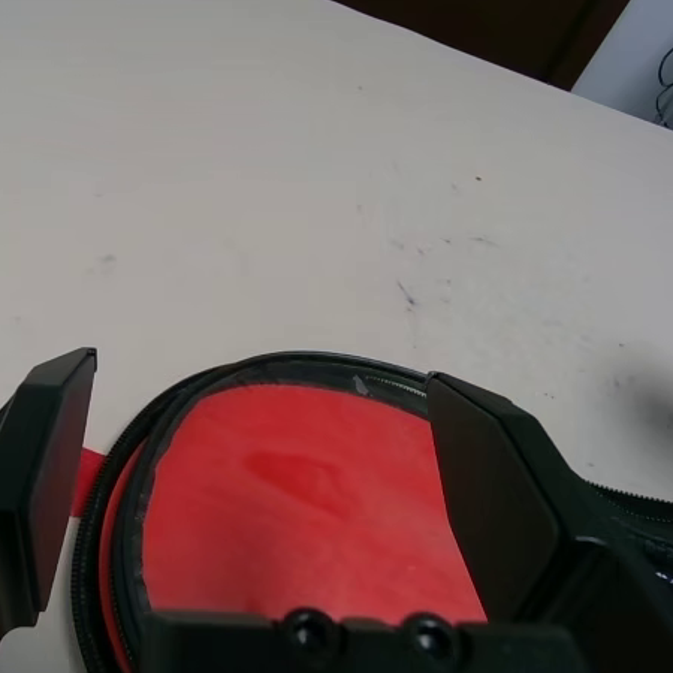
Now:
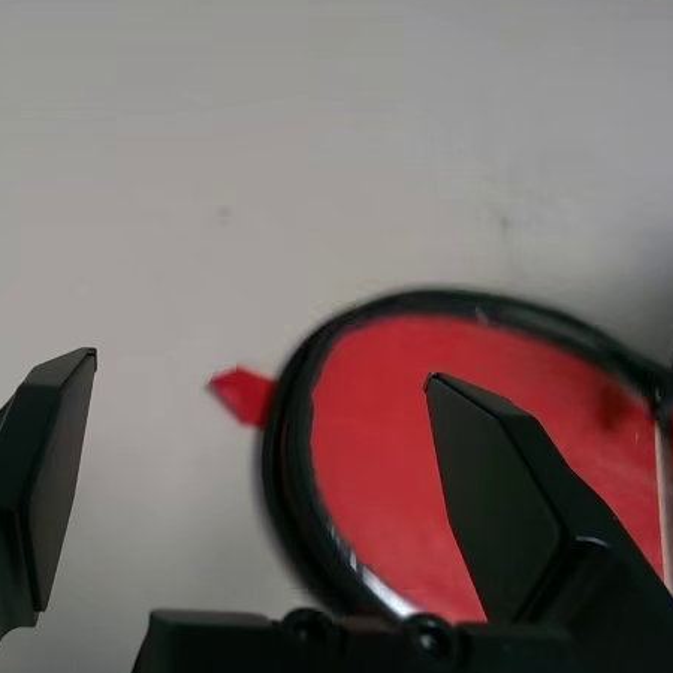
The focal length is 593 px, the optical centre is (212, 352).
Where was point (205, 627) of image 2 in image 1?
on the gripper
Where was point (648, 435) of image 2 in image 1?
hidden
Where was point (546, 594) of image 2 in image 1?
on the gripper
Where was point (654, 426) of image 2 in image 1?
hidden
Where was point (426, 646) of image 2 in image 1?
on the gripper
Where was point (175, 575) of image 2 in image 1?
out of view
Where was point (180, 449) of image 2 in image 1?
out of view
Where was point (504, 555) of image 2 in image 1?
on the gripper
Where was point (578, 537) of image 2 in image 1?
on the gripper
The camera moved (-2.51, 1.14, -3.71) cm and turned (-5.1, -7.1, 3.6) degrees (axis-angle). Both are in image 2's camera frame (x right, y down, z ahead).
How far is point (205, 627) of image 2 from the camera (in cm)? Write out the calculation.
Same point in image 1: it moves with the camera, so can't triangulate
Depth ≈ 6.0 cm
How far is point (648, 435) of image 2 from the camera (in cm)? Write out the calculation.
Same point in image 1: hidden, so can't triangulate
Depth ≈ 25.4 cm
